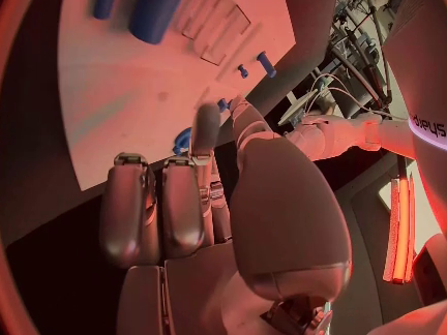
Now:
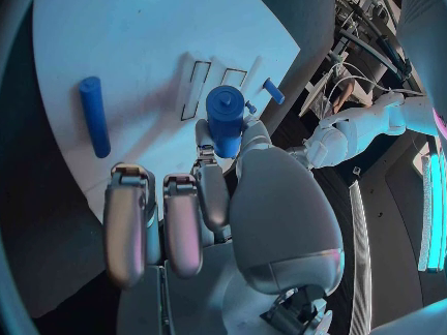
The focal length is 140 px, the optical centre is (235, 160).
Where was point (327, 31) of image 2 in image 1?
[321, 40]
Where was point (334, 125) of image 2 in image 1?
[314, 124]
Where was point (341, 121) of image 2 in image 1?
[321, 122]
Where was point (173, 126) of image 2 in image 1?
[170, 43]
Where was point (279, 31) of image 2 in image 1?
[283, 10]
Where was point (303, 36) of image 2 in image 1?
[300, 31]
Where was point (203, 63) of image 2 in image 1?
out of view
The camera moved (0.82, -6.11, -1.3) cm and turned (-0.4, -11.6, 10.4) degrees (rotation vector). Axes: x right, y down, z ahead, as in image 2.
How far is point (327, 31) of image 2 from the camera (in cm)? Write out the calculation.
Match in image 1: (321, 40)
Lens distortion: too large to triangulate
Depth by eye ≈ 30.6 cm
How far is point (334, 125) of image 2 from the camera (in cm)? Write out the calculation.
Match in image 1: (314, 124)
Lens distortion: too large to triangulate
Depth by eye ≈ 33.4 cm
